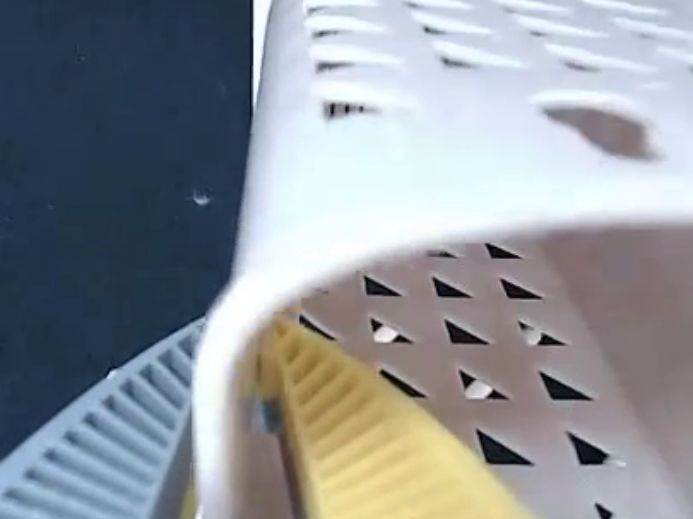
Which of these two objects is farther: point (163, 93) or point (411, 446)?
point (163, 93)

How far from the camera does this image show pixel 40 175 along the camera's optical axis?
21.4 centimetres

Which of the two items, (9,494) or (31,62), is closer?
(9,494)

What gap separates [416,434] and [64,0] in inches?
6.85

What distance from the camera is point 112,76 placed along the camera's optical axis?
0.22 meters

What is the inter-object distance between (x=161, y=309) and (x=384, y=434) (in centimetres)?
13.7

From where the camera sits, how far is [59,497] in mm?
88

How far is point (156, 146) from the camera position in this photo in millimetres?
221

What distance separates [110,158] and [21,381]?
6.9 cm

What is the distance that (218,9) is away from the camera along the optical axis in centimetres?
22.3

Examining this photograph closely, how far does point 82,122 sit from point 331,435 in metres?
0.15

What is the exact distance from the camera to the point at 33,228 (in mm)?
215

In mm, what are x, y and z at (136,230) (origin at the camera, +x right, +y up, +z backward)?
(-61, 8, -221)

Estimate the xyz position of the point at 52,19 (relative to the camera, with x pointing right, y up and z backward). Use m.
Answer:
(-0.084, 0.069, -0.214)

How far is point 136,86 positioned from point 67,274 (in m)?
0.06

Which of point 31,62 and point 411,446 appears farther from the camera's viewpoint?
point 31,62

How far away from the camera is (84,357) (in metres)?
0.22

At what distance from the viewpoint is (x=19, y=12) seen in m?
0.21

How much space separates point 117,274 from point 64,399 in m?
0.04

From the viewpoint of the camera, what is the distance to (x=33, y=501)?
8.7cm

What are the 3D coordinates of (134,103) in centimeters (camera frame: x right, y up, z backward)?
(-6.1, 4.5, -21.9)
